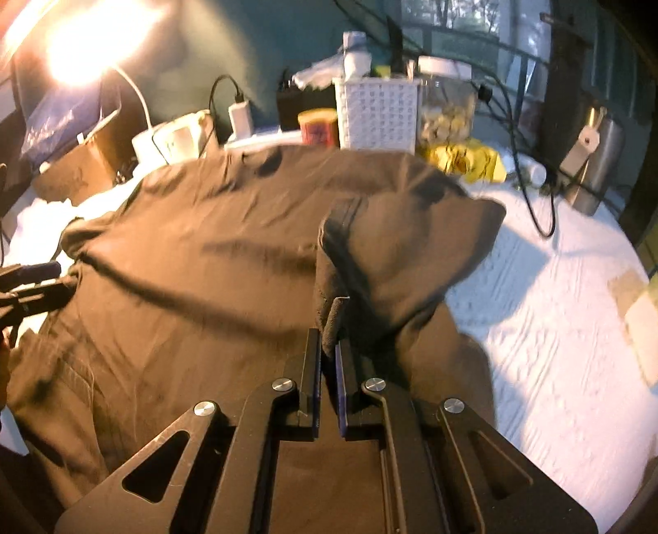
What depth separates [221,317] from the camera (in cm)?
17.4

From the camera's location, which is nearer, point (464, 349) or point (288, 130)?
point (464, 349)

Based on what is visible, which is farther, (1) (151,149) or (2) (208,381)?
(1) (151,149)

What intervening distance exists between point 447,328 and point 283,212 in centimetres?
18.0

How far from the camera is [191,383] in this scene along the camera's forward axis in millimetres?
141

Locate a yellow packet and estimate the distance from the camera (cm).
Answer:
(468, 160), 23.7 cm

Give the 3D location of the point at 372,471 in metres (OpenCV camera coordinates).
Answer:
(0.025, 0.108, 0.101)

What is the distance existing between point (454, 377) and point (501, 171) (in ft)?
0.803

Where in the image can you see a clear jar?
(446,102)

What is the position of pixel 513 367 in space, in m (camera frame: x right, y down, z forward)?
(0.129, 0.069, 0.129)

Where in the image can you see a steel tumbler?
(596, 164)

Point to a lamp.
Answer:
[82,45]

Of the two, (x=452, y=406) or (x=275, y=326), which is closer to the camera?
(x=452, y=406)

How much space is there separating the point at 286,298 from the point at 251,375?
60mm

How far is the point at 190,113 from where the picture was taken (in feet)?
1.219

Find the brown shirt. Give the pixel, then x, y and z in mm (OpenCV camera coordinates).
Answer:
(198, 263), at (-115, -4, 208)

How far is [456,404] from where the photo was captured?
6.1 centimetres

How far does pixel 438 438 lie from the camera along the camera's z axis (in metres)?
0.056

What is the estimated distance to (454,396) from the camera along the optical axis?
110mm

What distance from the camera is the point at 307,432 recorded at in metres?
0.062

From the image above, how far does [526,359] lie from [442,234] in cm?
11.4

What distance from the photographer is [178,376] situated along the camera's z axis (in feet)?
0.473
